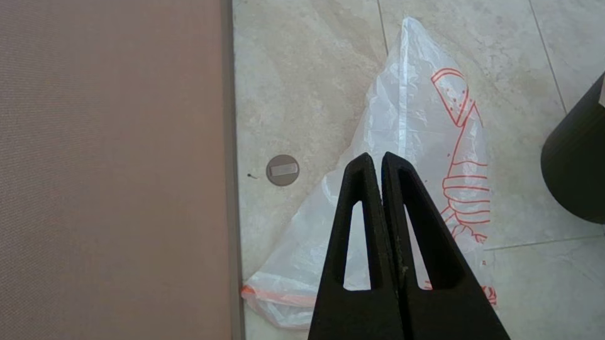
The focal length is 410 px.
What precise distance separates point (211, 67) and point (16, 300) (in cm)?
46.9

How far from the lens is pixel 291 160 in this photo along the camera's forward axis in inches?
29.07

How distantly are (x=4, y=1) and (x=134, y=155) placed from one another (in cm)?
14.8

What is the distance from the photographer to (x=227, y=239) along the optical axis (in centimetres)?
63.1

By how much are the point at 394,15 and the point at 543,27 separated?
12.11 inches

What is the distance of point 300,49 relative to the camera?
83.3cm

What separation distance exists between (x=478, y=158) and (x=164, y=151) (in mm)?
395

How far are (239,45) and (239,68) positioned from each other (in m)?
0.055

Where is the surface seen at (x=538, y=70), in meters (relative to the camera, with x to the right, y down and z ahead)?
(0.460, -0.196, 0.769)

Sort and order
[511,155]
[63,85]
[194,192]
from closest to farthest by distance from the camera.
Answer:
1. [63,85]
2. [194,192]
3. [511,155]

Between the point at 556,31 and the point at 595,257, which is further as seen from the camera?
the point at 556,31

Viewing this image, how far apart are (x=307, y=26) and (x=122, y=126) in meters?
0.561

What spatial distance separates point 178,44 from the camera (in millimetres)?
538

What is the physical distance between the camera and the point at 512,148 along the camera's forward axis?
708 mm

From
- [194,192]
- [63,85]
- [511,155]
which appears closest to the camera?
[63,85]

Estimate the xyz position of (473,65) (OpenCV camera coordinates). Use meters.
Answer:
(0.334, -0.207, 0.786)

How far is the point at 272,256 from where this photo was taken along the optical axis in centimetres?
61.3

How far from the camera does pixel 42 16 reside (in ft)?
1.031

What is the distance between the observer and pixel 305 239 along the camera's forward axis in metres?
0.609

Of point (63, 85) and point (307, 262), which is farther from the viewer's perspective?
point (307, 262)

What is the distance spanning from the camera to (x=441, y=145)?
22.08 inches

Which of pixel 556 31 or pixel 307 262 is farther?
pixel 556 31

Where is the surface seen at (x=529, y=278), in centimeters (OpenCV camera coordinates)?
(36.2, 17.3, 62.0)
